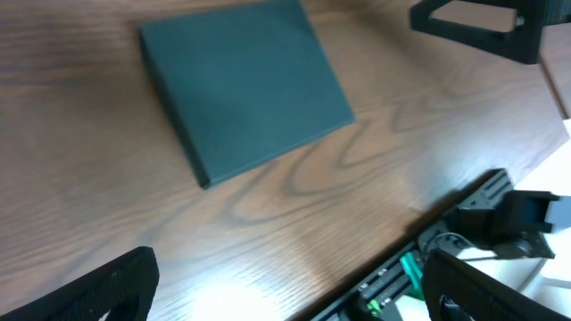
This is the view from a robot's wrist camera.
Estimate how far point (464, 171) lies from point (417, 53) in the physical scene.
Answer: ~10.1in
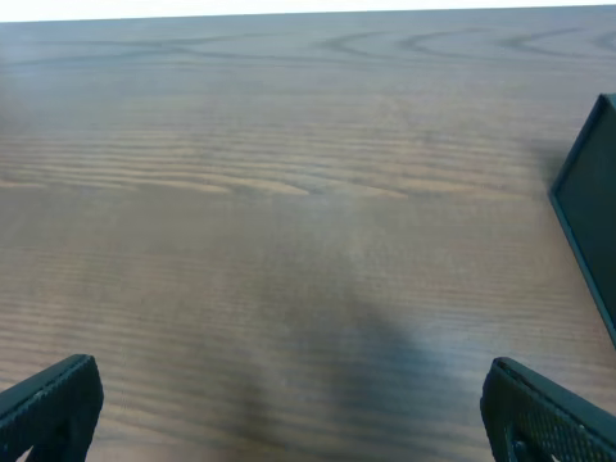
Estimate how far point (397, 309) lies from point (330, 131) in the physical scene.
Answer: ~7.2in
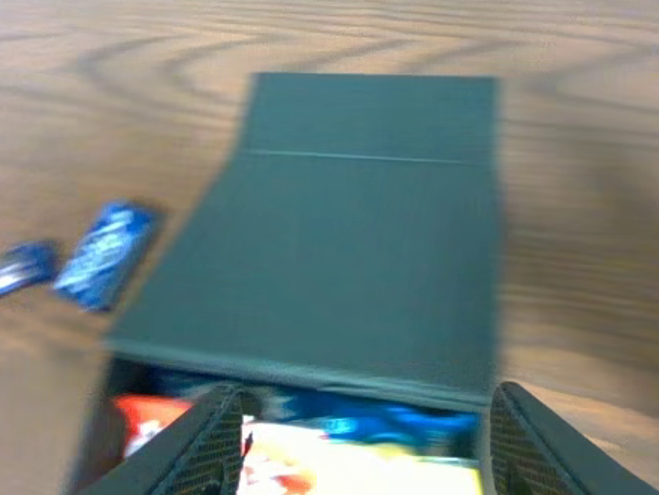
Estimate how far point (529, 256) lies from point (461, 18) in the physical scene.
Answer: ~8.3in
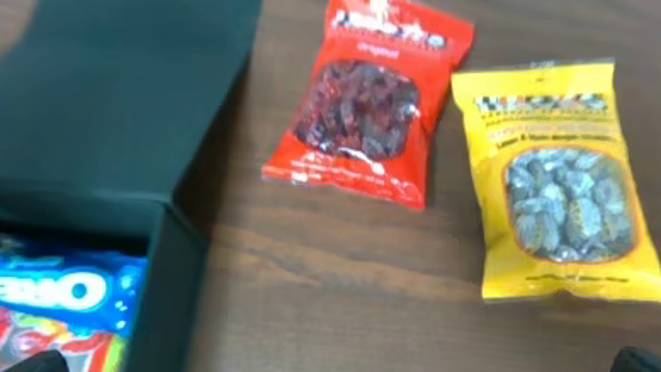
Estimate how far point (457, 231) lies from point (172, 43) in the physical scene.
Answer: ~10.7in
